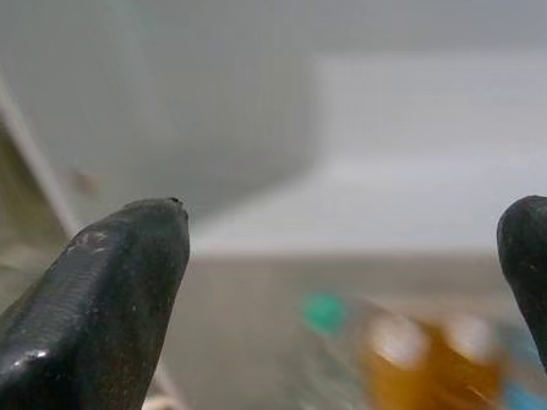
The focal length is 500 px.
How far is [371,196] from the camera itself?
13.05 inches

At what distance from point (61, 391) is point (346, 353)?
0.409m

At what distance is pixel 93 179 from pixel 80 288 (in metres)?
0.214

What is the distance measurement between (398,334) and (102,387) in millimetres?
399

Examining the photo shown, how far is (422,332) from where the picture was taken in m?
0.428

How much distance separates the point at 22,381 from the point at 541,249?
7.8 centimetres

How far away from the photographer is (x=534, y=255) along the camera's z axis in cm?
8.5

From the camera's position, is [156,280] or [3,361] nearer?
[3,361]

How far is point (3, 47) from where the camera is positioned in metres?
0.207

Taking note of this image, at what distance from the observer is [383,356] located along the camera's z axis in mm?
439

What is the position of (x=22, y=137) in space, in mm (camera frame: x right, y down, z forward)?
(-109, -30, 227)

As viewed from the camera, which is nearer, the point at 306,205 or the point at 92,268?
the point at 92,268

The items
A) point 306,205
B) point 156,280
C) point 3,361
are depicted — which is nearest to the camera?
point 3,361

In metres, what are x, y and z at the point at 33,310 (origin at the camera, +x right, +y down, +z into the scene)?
(-0.029, 0.013, 0.064)

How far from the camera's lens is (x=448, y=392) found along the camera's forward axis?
0.432 metres

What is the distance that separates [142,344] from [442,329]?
0.389 m

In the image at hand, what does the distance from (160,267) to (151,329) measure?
0.033 ft

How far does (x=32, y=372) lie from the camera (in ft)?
0.192

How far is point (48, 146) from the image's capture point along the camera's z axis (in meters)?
0.239

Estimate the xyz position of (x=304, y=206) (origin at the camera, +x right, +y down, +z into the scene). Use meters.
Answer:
(0.021, 0.001, 0.334)

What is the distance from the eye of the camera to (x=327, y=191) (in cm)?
33.6

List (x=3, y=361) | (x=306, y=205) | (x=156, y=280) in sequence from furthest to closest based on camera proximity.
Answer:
(x=306, y=205) > (x=156, y=280) > (x=3, y=361)
